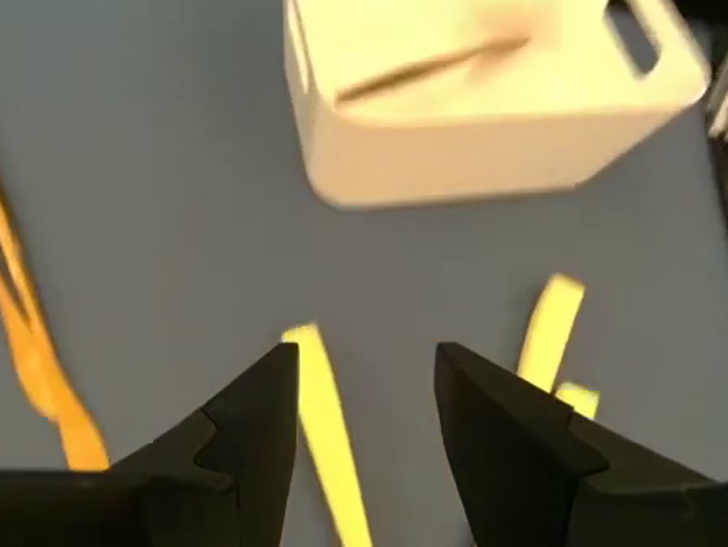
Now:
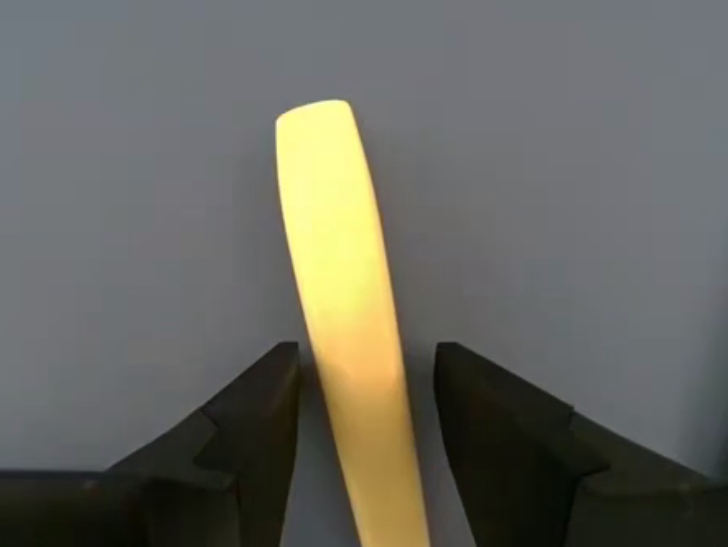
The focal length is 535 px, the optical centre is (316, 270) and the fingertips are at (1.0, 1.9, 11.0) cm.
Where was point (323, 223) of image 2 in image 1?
[317, 408]
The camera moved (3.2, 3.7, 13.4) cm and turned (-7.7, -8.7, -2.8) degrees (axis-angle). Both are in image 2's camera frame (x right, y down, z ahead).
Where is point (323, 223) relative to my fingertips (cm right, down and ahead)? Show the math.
In image 1: (317, 408)
Lens distortion: small
With the camera's turn undone = (317, 408) rotated by (7.7, 8.7, 2.8) degrees = (393, 336)
Shift in y = 336 - 223 = 113 px
Pixels from centre = 336 - 270 = 66 px
Depth = (focal length × move down - pixels from centre × move ahead) / shift = (535 × 3.7 - 66 × 13.4) / 113 = (1979.5 - 884.4) / 113 = 1095.1 / 113 = 9.7 cm
Right of the camera = (x - centre x) × depth / focal length = (323 - 316) × 9.7 / 535 = 0.1 cm
Down from the camera = (y - centre y) × depth / focal length = (223 - 270) × 9.7 / 535 = -0.9 cm
Offset = (right, down, depth) - fingertips = (0.1, -0.9, 9.7) - (1.0, 1.9, 11.0) = (-0.9, -2.8, -1.3) cm
Between the fingers? no
